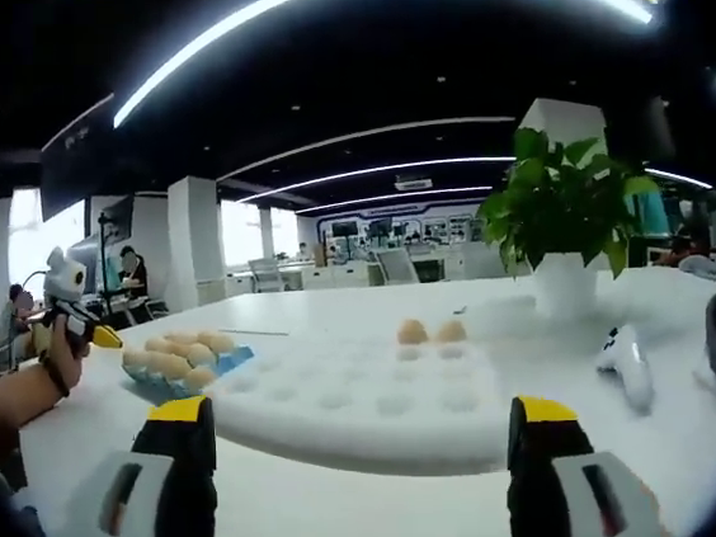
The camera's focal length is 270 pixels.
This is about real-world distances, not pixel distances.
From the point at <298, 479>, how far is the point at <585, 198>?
The distance is about 49.6cm.
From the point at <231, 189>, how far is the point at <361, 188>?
The distance is about 275.6cm.
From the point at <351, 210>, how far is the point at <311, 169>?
The distance is about 121.2cm.
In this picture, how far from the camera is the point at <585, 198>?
Roughly 29.1cm from the viewpoint.
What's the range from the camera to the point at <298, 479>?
It's 14.8cm away.
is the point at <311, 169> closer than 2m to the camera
No.
